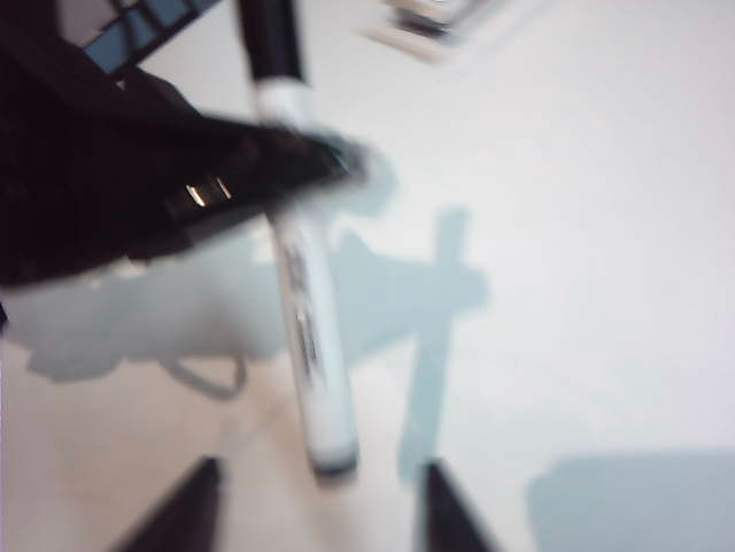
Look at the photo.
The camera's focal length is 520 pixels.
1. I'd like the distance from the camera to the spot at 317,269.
approximately 144 millimetres
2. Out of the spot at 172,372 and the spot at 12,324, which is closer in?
the spot at 172,372
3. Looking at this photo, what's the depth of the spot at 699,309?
approximately 190 millimetres
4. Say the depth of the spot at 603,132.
approximately 259 millimetres
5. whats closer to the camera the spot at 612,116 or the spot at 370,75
the spot at 612,116
